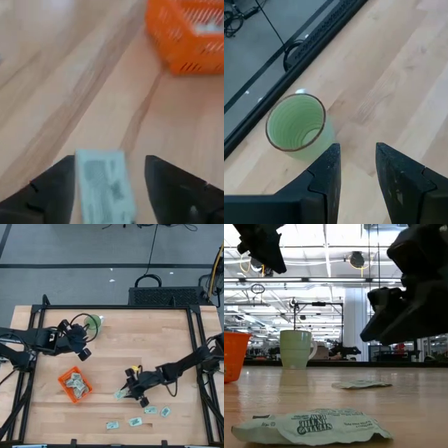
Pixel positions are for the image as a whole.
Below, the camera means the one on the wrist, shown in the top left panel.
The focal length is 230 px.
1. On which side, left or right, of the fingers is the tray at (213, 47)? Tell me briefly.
Looks like right.
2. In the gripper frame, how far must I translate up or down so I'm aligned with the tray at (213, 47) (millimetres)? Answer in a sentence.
Nudge it 51 mm up.
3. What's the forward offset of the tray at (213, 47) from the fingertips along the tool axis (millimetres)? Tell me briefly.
Approx. 119 mm.
